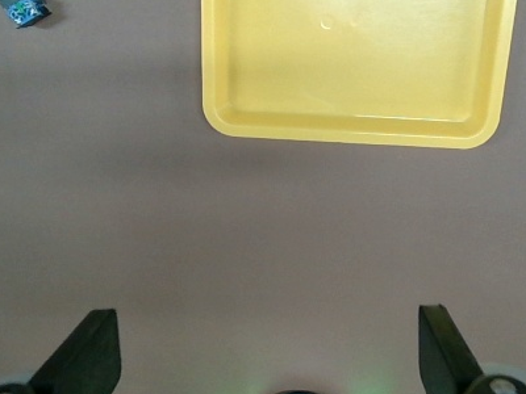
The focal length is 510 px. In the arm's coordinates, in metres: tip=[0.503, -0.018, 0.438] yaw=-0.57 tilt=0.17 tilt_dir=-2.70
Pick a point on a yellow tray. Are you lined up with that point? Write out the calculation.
Yellow tray: at (359, 9)
Where the gripper would land: (322, 85)
Error right in the picture: about 0.040 m
Error up in the picture: about 0.085 m
Picture right, in the arm's axes = (cos(yaw), sin(yaw)) = (cos(-0.57), sin(-0.57)) = (0.842, -0.540)
Picture up, in the arm's axes = (-sin(yaw), cos(yaw)) = (0.540, 0.842)
Move = error right * picture right + error up * picture up = 0.040 * (0.842, -0.540) + 0.085 * (0.540, 0.842) = (0.080, 0.050) m
Goal = tip + move = (0.503, -0.018) + (0.080, 0.050) = (0.583, 0.032) m
Length of the move = sqrt(0.080^2 + 0.050^2) = 0.094 m
Lined up (within 0.02 m)? 0.094 >= 0.02, so no
